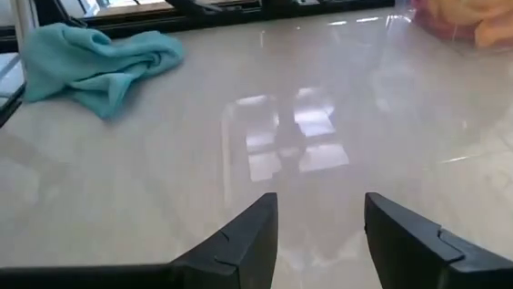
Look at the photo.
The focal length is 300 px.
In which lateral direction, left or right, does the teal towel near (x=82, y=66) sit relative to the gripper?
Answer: Left
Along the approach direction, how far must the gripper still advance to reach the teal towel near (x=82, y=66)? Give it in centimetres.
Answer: 28cm
